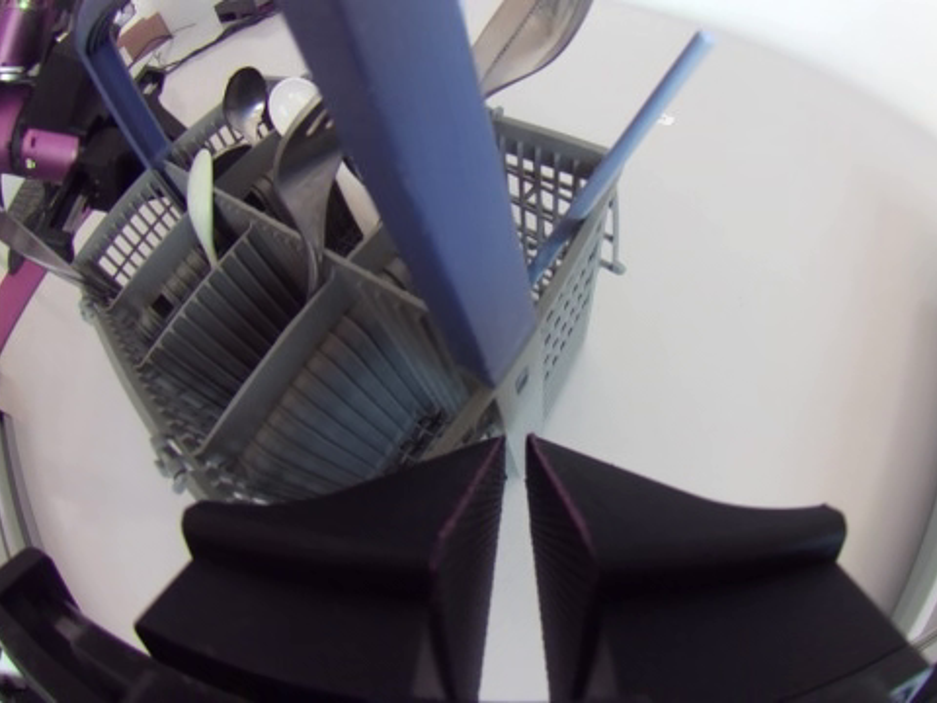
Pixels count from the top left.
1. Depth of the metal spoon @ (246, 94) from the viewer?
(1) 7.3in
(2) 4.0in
1
